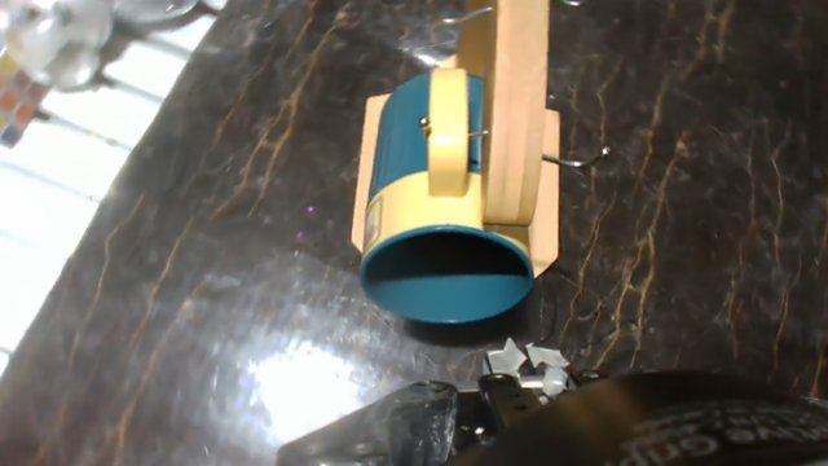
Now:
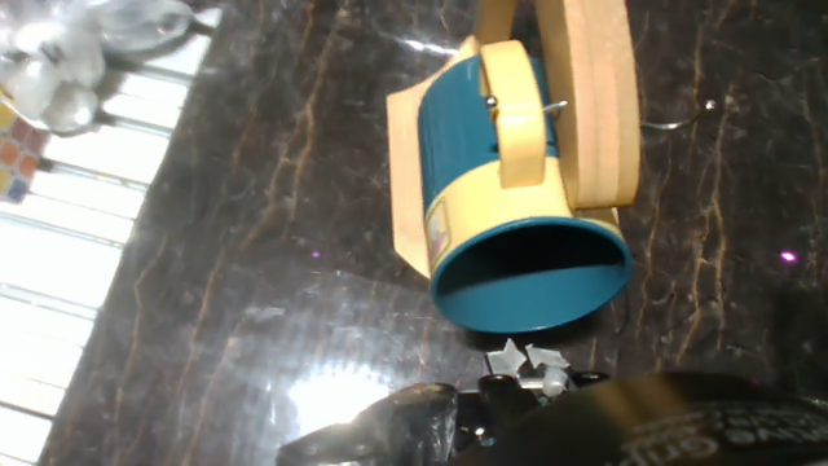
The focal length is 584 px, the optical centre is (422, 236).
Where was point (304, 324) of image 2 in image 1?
[257, 296]
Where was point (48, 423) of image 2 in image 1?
[6, 358]
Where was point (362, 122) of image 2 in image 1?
[342, 118]
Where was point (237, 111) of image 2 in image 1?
[225, 92]
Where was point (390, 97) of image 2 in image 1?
[370, 99]
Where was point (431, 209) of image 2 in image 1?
[371, 204]
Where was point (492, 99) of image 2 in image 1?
[425, 119]
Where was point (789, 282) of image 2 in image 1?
[706, 316]
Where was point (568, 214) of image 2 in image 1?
[480, 226]
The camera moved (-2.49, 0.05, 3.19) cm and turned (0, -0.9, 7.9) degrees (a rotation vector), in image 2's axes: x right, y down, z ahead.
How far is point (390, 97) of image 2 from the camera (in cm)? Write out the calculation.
Same point in image 1: (370, 99)
Lens distortion: small
Without the rotation = (370, 99) rotated by (0, 0.9, -7.9) degrees = (361, 107)
Disparity in x = 361 - 390 = -29 px
Pixels from centre = 361 - 422 = -61 px
Depth = (focal length * move right - pixels from centre * move ahead) / disparity = (584 * (-2.49) - (-61) * 3.19) / (-29) = (-1454.16 - (-194.59)) / (-29) = -1259.57 / (-29) = 43.4 cm
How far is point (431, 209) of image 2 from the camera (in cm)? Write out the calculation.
Same point in image 1: (371, 204)
Lens distortion: small
Without the rotation = (371, 204) rotated by (0, 0.9, -7.9) degrees = (376, 211)
Disparity in x = 376 - 431 = -55 px
Pixels from centre = 376 - 422 = -46 px
Depth = (focal length * move right - pixels from centre * move ahead) / disparity = (584 * (-2.49) - (-46) * 3.19) / (-55) = (-1454.16 - (-146.74)) / (-55) = -1307.42 / (-55) = 23.8 cm
